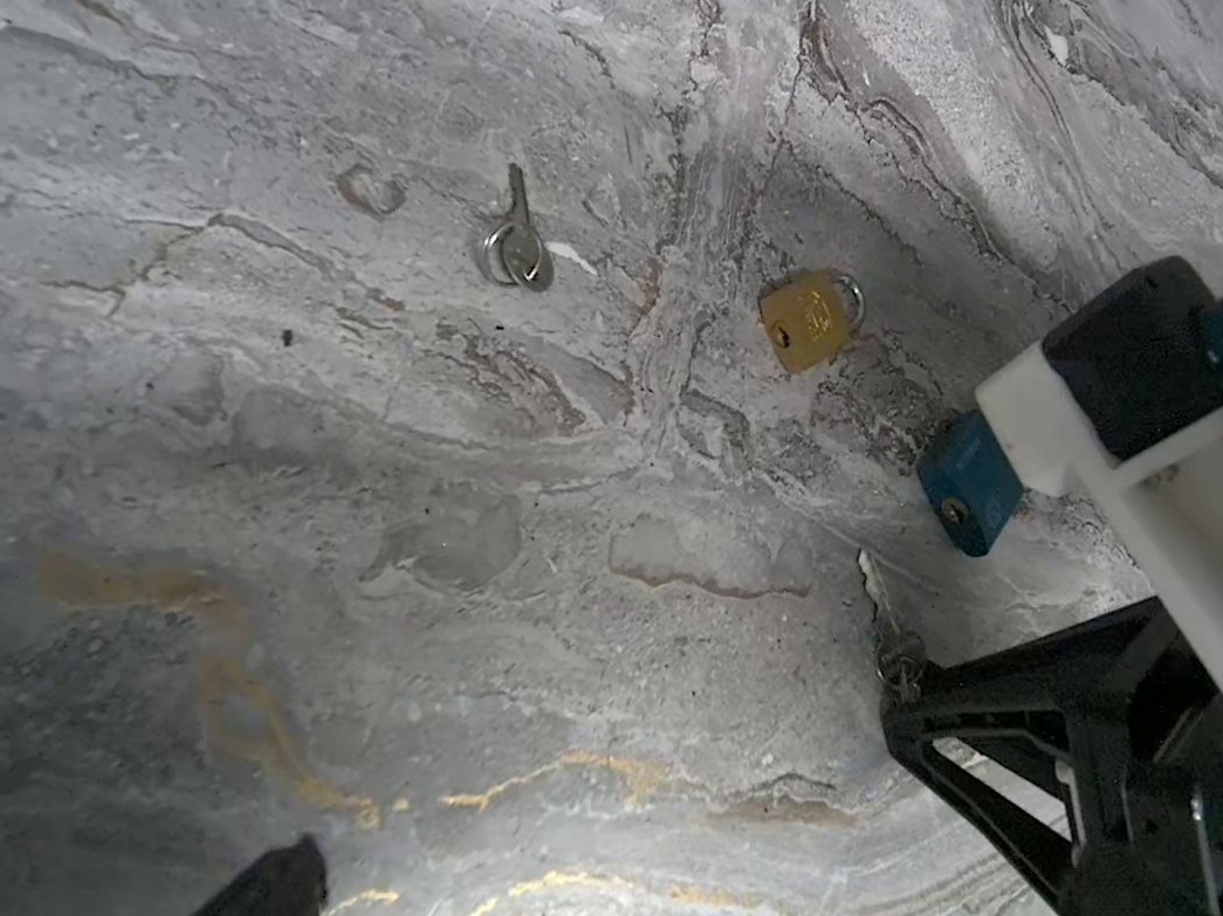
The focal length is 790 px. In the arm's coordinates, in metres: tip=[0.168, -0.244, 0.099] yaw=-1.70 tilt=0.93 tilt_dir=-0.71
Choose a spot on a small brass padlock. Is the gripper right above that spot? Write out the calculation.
Small brass padlock: pixel (809, 315)
Spot straight below the gripper: (434, 814)
Offset right in the picture ≈ 0.100 m
Offset up in the picture ≈ 0.127 m
Picture right, in the arm's axes = (cos(yaw), sin(yaw)) = (cos(-1.70), sin(-1.70)) = (-0.129, -0.992)
Picture up, in the arm's axes = (-sin(yaw), cos(yaw)) = (0.992, -0.129)
Move = offset right * picture right + offset up * picture up = 0.100 * (-0.129, -0.992) + 0.127 * (0.992, -0.129) = (0.113, -0.116) m
Target = tip + move = (0.168, -0.244) + (0.113, -0.116) = (0.281, -0.360) m
Distance to move = sqrt(0.113^2 + (-0.116)^2) = 0.162 m
Lined up (within 0.02 m)? 0.162 >= 0.02, so no
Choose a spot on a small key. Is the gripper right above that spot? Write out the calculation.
Small key: pixel (513, 247)
Spot straight below the gripper: (434, 814)
Offset right in the picture ≈ 0.007 m
Offset up in the picture ≈ 0.123 m
Picture right, in the arm's axes = (cos(yaw), sin(yaw)) = (cos(-1.70), sin(-1.70)) = (-0.129, -0.992)
Picture up, in the arm's axes = (-sin(yaw), cos(yaw)) = (0.992, -0.129)
Move = offset right * picture right + offset up * picture up = 0.007 * (-0.129, -0.992) + 0.123 * (0.992, -0.129) = (0.121, -0.023) m
Target = tip + move = (0.168, -0.244) + (0.121, -0.023) = (0.289, -0.267) m
Distance to move = sqrt(0.121^2 + (-0.023)^2) = 0.123 m
Lined up (within 0.02 m)? 0.123 >= 0.02, so no
